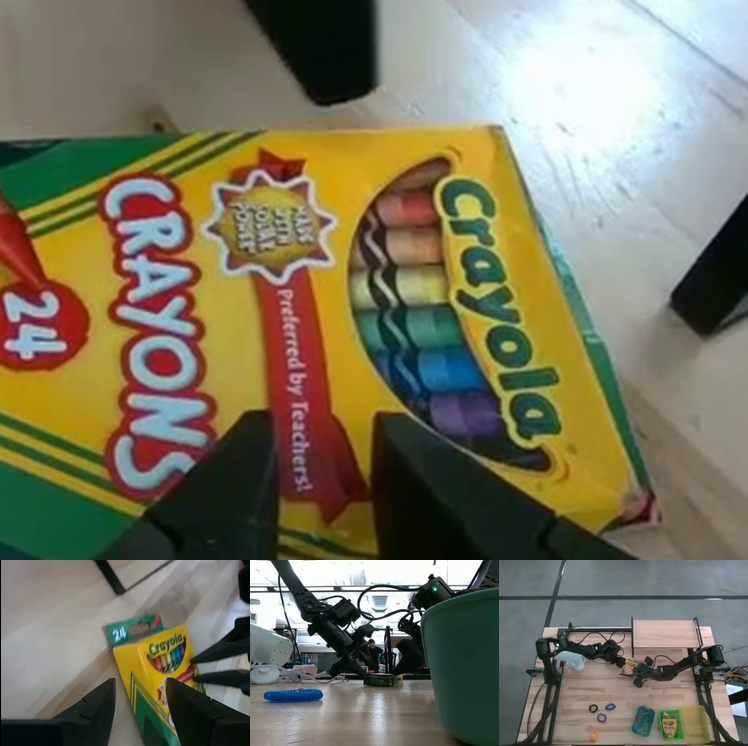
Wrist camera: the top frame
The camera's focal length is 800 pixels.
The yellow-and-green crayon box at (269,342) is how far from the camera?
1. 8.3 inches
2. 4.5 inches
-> 2
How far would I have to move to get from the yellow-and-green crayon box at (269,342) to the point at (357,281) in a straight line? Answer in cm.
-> 1.8 centimeters
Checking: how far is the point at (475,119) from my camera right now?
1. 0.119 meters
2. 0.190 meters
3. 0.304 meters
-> 2
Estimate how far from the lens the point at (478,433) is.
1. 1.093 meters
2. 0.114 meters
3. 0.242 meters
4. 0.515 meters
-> 2
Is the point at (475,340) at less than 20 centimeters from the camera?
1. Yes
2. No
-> 1
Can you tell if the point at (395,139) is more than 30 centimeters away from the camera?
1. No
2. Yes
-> 1
